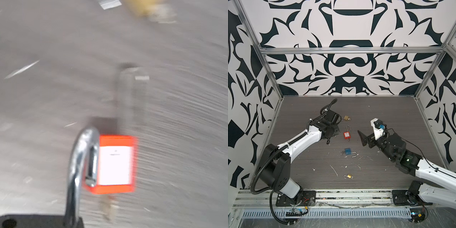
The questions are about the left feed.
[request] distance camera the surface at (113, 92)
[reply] 23.8 cm.
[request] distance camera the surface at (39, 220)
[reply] 8.6 cm.
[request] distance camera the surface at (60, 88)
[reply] 20.7 cm.
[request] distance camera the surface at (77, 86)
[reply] 21.7 cm.
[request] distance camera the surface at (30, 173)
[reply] 19.4 cm.
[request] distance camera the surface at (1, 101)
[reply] 17.9 cm.
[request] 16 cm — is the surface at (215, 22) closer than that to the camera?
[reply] No.
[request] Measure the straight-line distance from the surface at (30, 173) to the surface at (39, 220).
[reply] 11.7 cm.
